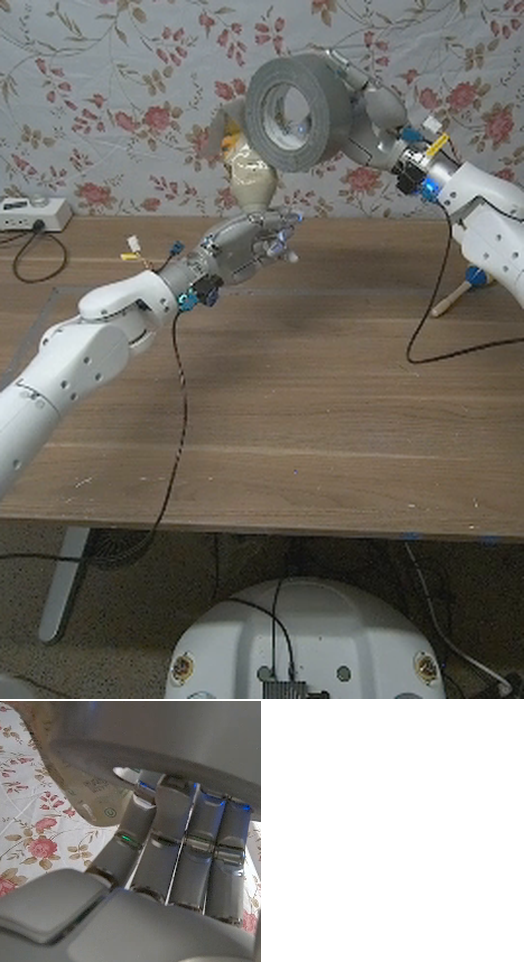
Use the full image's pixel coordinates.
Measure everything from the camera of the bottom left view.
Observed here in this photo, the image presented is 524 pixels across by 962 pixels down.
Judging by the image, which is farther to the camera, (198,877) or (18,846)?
(18,846)

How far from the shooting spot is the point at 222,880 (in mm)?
107

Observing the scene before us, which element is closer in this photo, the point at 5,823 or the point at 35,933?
the point at 35,933

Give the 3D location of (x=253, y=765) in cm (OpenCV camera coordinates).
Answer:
(3.8, -1.9, 7.1)

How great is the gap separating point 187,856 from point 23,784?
65.0 cm

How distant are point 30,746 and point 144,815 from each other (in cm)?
81.8

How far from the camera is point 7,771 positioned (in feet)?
2.388

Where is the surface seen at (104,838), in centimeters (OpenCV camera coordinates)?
(-5.0, 1.5, 59.0)

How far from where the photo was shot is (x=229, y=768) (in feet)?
0.230

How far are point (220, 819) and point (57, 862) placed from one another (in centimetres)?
45.1

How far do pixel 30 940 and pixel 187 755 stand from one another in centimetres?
5.7

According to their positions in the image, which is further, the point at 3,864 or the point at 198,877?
the point at 3,864

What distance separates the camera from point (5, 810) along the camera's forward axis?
0.617 meters

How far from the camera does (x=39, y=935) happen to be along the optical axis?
6.3cm

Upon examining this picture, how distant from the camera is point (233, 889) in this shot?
10.4 centimetres

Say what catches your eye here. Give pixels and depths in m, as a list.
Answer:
- roll (194,716): 0.070 m

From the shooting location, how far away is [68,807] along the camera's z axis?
0.646 m

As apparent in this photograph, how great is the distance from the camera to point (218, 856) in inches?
4.42
